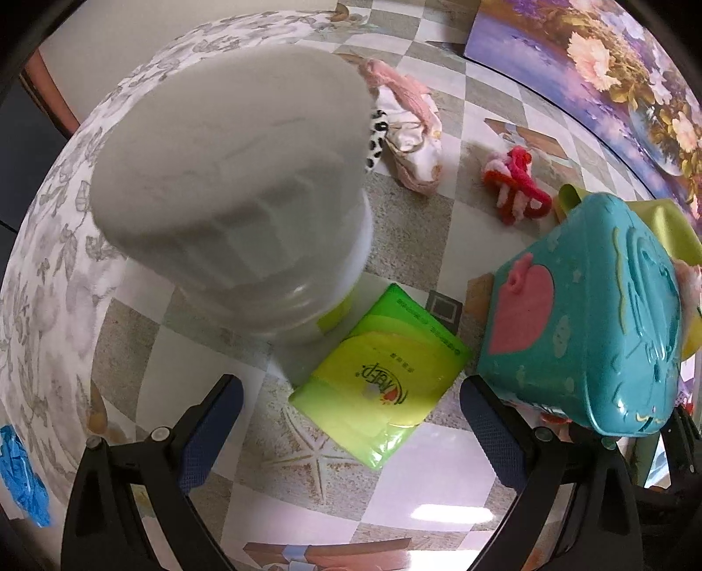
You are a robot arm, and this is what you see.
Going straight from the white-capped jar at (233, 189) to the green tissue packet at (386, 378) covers 8.2 cm.
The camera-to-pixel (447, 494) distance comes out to 10.6 cm.
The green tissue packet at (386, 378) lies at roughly 9.3 cm from the camera.
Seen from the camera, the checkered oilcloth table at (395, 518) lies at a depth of 10.3 cm.
